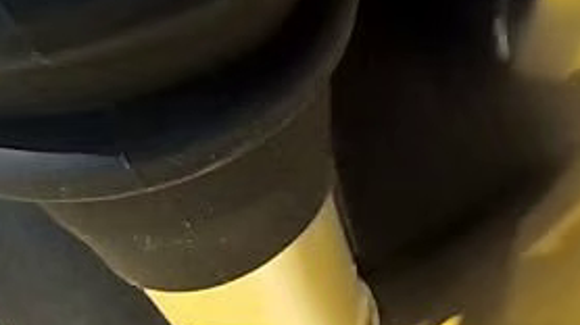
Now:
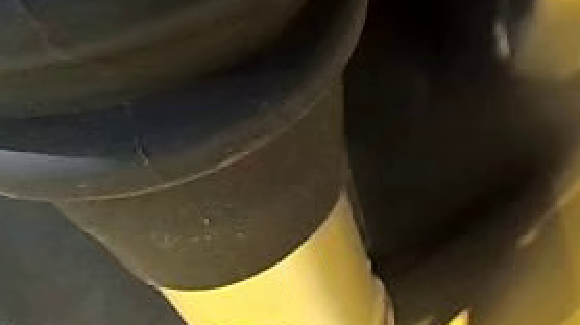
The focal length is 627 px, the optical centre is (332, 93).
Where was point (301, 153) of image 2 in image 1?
on the gripper
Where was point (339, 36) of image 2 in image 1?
on the gripper
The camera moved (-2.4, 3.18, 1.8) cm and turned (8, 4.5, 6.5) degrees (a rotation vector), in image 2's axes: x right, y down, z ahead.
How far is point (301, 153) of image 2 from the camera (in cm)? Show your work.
Match in image 1: it moves with the camera, so can't triangulate
Estimated depth ≈ 7.4 cm
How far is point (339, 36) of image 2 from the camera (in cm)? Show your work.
Match in image 1: it moves with the camera, so can't triangulate
Estimated depth ≈ 6.9 cm
